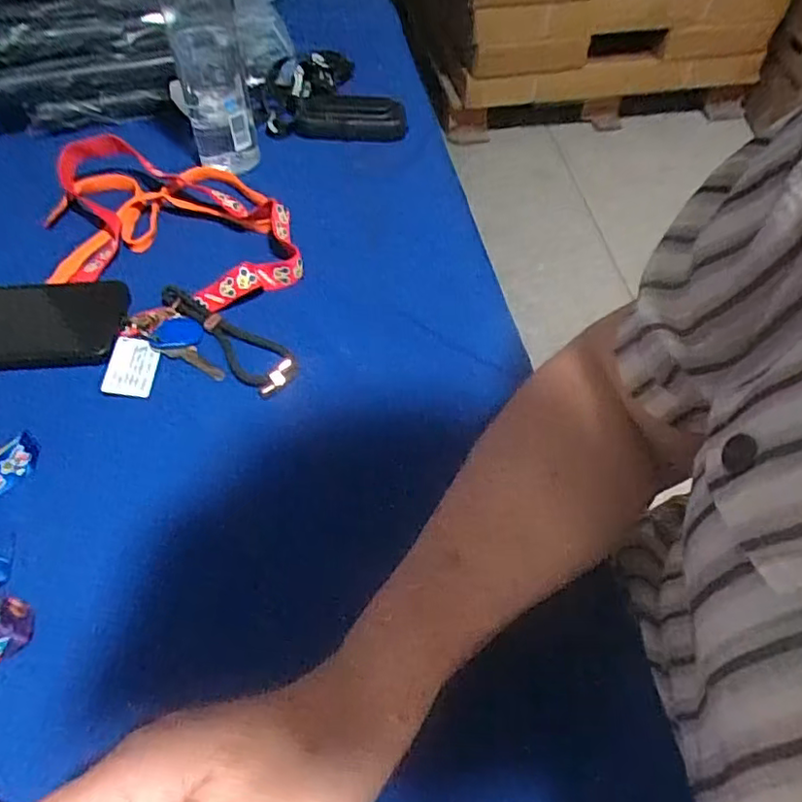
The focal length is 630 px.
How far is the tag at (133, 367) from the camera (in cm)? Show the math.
Endpoints: (139, 338), (123, 396)
True span: about 4.2 cm
Span in pixels = sqrt((139 - 123)^2 + (396 - 338)^2) = 60 px
Depth = focal length * true span / span in pixels = 630 * 4.2 / 60 = 44.1 cm
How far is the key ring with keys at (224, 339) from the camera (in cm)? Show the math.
Endpoints: (161, 300), (294, 374)
True span: about 10.7 cm
Span in pixels = sqrt((294 - 161)^2 + (374 - 300)^2) = 152 px
Depth = focal length * true span / span in pixels = 630 * 10.7 / 152 = 44.3 cm
